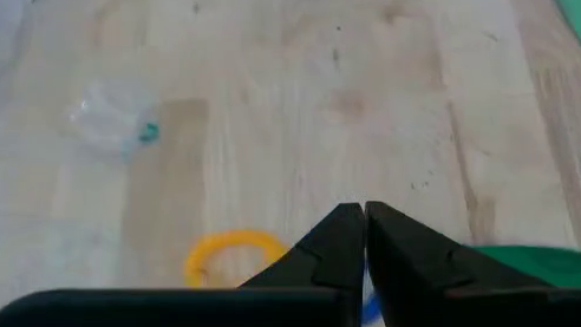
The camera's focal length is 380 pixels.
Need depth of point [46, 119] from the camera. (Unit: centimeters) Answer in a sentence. The distance from the camera to point [46, 119] is 27.3 centimeters.
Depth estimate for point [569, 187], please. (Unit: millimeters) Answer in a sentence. The z-distance from the camera to point [569, 187] is 180 millimeters.
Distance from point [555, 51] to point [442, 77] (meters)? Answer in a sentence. As the crow flies, point [442, 77] to point [555, 51] is 0.063 meters.
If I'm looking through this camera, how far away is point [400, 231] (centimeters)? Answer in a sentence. The camera is separated from point [400, 231] by 7.8 centimeters.
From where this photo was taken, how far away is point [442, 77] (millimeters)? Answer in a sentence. Point [442, 77] sits 213 millimeters from the camera.
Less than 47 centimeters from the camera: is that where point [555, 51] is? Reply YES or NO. YES
